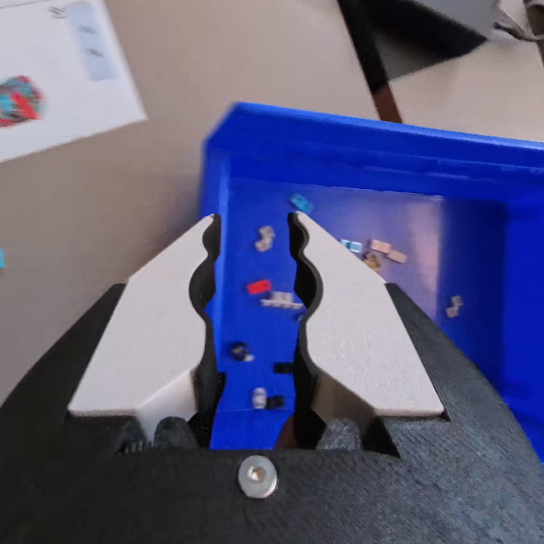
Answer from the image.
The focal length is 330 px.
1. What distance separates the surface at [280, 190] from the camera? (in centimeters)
26.2 cm
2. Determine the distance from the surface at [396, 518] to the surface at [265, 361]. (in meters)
0.223 m
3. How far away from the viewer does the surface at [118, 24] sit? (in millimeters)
231 mm
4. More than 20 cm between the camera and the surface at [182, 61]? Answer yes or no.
Yes
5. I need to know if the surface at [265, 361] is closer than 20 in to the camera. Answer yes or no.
Yes
